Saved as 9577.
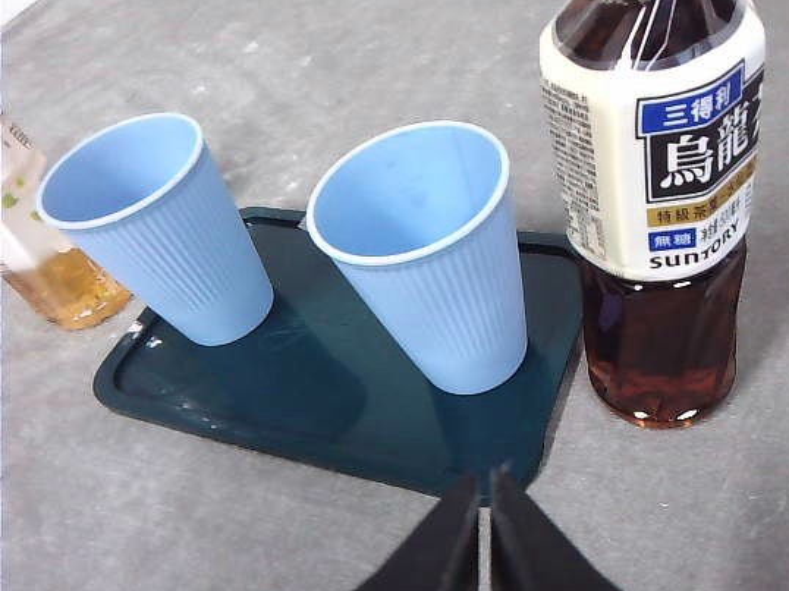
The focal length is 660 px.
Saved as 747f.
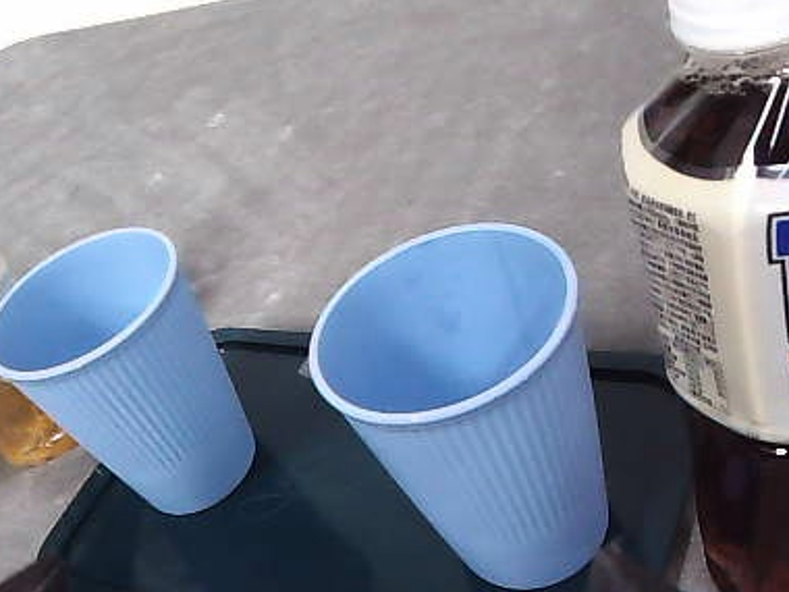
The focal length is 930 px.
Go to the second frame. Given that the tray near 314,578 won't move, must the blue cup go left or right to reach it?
Left
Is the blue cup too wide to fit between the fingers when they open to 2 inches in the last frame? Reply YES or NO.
YES
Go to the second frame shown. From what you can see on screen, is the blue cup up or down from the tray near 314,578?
Up
